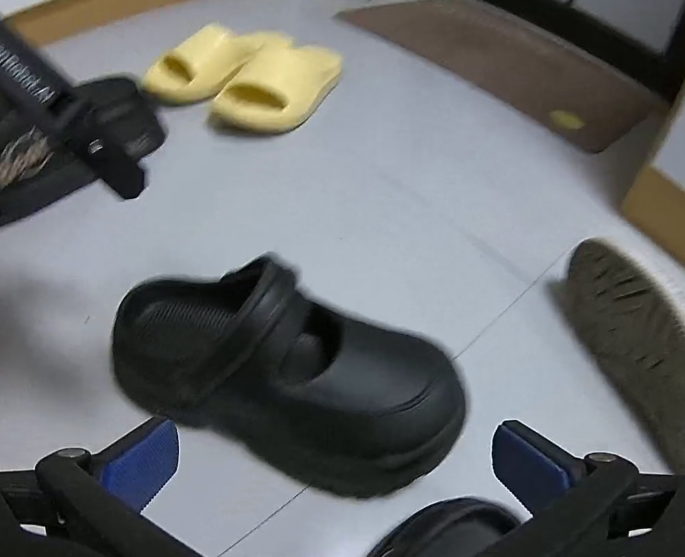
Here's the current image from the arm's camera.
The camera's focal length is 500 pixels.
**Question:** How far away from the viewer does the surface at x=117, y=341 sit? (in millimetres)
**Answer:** 330 mm

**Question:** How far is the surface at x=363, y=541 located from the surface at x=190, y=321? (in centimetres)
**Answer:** 19.4 cm

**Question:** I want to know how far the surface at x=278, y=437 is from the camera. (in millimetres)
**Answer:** 311 mm

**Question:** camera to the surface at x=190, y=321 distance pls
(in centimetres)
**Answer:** 34.9 cm

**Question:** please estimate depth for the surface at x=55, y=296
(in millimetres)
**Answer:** 408 mm

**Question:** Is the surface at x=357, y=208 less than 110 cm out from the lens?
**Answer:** Yes

